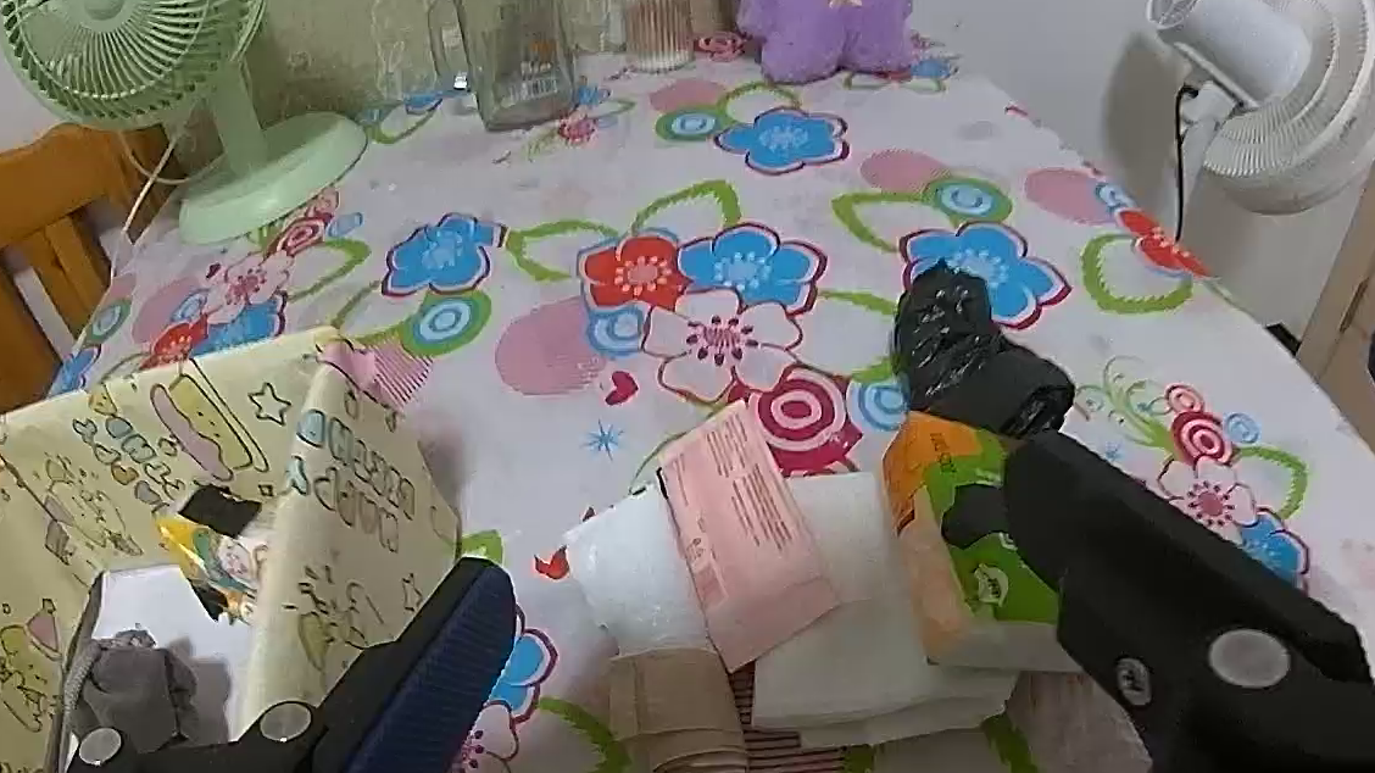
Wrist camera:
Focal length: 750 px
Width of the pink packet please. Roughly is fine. About 4 centimetres across.
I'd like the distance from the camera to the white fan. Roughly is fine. Looks like 57 centimetres.
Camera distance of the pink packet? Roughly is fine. Estimated at 22 centimetres.
